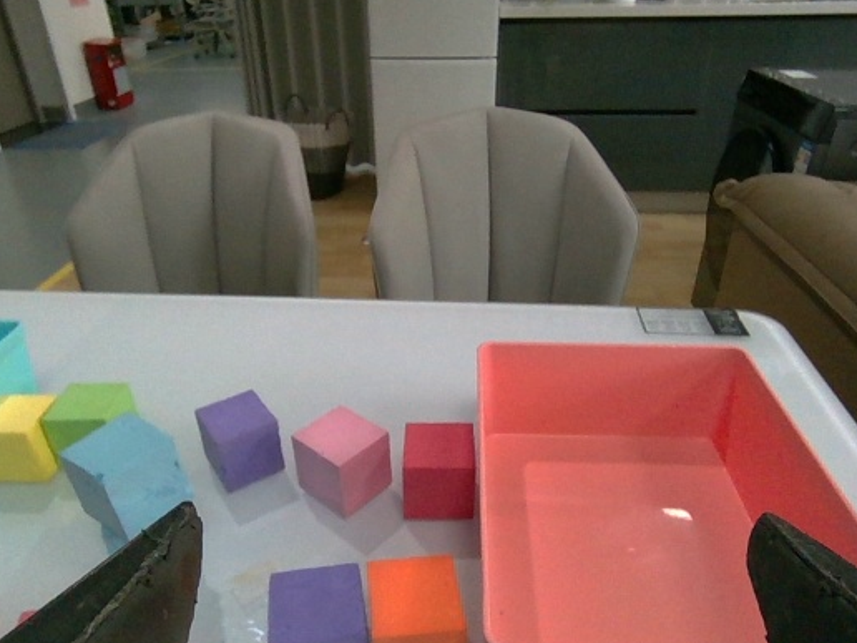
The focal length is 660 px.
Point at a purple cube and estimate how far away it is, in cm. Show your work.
Position in the image: (318, 623)
Edges: (267, 638), (368, 625)
Span in pixels = √((368 − 267)² + (638 − 625)²) = 102 px
Real span ≈ 6.2 cm
Distance from the camera = focal length × real span / span in pixels = 660 × 6.2 / 102 = 40.1 cm
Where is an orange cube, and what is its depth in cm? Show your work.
Position in the image: (414, 595)
Edges: (370, 627), (465, 620)
Span in pixels = √((465 − 370)² + (627 − 620)²) = 95 px
Real span ≈ 5.9 cm
Distance from the camera = focal length × real span / span in pixels = 660 × 5.9 / 95 = 41.0 cm
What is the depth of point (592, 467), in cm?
62.0
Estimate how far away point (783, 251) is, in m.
1.377
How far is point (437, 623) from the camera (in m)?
0.413
